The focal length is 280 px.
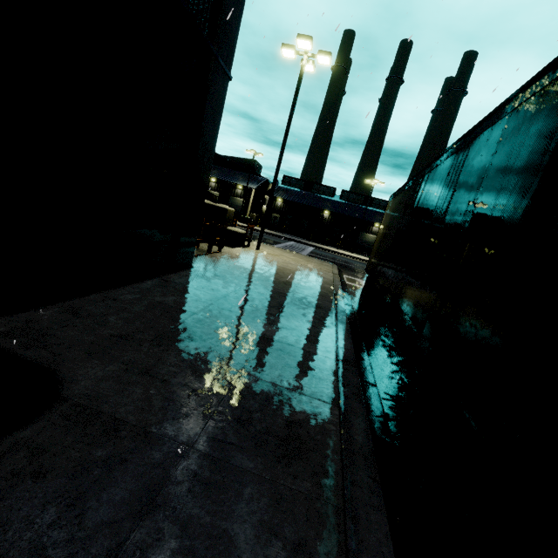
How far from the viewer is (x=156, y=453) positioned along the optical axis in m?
2.12

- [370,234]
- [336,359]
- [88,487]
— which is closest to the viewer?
[88,487]

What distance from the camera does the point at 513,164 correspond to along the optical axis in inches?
97.1

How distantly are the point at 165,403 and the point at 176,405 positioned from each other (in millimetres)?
109

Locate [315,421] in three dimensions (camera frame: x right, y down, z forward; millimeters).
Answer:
(382, 1506, 2947)

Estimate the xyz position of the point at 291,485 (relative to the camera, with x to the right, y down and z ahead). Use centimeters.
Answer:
(10, 160, 216)

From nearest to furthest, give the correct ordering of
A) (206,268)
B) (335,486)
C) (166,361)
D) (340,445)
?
(335,486) < (340,445) < (166,361) < (206,268)

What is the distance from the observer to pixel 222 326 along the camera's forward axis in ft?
15.2

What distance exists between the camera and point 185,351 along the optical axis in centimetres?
359

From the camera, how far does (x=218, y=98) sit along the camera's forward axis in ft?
21.8

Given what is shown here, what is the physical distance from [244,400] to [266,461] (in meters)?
0.75

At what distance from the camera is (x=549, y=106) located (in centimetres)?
221

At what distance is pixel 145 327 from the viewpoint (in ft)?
12.9

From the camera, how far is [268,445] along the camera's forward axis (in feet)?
8.14

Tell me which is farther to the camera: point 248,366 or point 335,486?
point 248,366

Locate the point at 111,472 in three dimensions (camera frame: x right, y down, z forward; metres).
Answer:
(-1.14, 1.32, 1.89)

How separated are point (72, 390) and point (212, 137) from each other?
6.29 m

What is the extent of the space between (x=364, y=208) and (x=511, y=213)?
5187 cm

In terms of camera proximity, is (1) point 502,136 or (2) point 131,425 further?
(1) point 502,136

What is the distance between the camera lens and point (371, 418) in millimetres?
3584

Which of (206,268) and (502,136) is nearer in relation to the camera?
(502,136)

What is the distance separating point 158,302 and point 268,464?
345cm

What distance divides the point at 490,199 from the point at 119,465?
3.85 m
